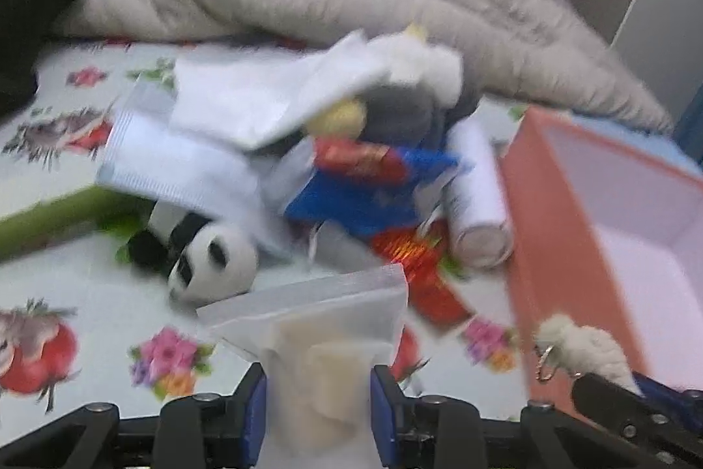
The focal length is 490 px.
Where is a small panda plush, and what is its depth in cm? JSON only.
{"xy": [208, 261], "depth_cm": 31.8}
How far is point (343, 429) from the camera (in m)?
0.15
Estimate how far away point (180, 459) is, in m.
0.08
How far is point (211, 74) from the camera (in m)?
0.40
